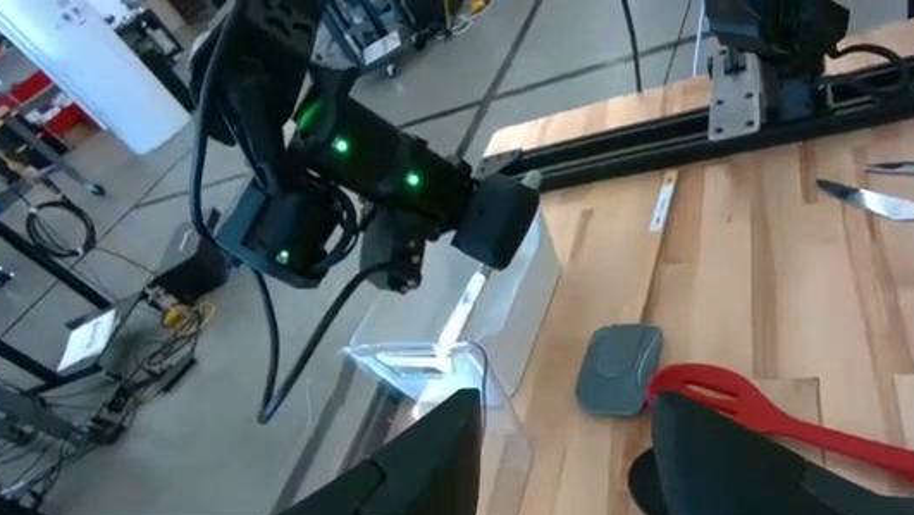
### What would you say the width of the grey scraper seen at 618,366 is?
5.9 cm

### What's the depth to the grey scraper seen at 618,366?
44.7 cm

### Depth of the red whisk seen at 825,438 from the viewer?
34.2 cm

